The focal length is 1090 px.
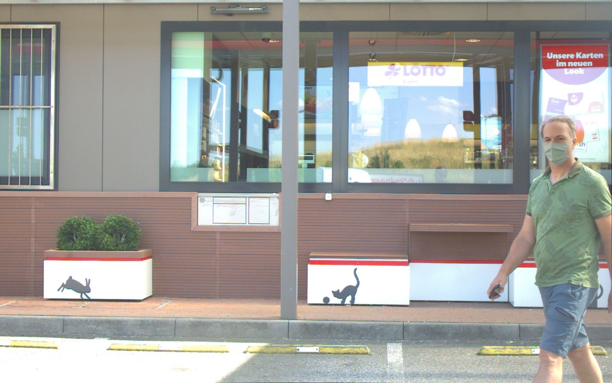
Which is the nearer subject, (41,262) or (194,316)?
(194,316)

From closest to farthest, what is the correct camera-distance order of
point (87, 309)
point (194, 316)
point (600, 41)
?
point (194, 316), point (87, 309), point (600, 41)

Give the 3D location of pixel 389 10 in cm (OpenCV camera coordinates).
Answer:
(88, -181, 1125)

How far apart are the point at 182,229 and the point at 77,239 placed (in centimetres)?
107

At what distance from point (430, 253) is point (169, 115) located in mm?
3063

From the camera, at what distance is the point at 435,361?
8731mm

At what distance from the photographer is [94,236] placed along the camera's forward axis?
1108 cm

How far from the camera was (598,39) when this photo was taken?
1303 centimetres

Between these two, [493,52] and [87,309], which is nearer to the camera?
[87,309]

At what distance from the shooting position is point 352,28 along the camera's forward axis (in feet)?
36.9

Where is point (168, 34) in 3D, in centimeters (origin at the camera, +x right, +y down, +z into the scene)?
(-142, -159, 1144)

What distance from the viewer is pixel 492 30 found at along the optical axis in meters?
11.1

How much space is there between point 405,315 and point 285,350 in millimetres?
1838

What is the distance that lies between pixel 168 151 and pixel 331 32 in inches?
82.5

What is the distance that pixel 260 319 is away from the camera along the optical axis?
32.4ft

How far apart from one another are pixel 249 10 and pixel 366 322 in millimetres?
3576

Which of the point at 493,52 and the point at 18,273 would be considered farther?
the point at 493,52

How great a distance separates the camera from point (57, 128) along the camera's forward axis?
1136 centimetres

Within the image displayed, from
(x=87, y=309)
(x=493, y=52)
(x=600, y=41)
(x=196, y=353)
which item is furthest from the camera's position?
(x=493, y=52)

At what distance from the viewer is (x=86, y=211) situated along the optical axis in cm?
1141

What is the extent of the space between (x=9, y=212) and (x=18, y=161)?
54 centimetres

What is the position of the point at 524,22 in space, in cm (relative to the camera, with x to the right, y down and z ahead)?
(224, -167, 1112)

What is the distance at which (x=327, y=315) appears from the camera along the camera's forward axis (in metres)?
10.2
